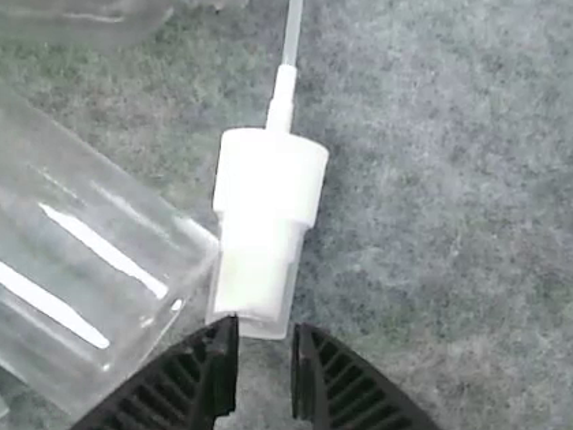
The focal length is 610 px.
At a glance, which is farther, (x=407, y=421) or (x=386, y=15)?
(x=386, y=15)

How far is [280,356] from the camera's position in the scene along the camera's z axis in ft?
0.456

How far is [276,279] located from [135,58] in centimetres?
6.6

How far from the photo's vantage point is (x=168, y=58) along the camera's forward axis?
0.496 ft

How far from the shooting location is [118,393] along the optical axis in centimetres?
10.2

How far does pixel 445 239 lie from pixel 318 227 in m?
0.030

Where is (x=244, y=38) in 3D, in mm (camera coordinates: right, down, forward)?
(-10, -42, 151)

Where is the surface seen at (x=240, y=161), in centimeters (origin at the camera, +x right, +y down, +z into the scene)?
(-0.9, -1.1, 12.7)

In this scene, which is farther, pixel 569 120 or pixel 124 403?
pixel 569 120

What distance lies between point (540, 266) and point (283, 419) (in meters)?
0.068

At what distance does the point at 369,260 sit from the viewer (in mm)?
141

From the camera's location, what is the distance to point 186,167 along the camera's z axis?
14.7 cm

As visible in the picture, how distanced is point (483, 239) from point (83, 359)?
0.096 meters

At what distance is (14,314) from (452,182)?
106mm

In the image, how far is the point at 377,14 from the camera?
15.1 centimetres

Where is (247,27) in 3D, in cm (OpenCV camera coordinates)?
(-0.9, -4.5, 15.1)

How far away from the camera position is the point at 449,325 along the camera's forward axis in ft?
0.454

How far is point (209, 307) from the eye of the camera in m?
0.136

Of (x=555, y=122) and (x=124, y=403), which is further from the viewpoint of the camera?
(x=555, y=122)

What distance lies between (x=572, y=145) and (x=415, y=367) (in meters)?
0.063

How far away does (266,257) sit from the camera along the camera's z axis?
0.415 ft
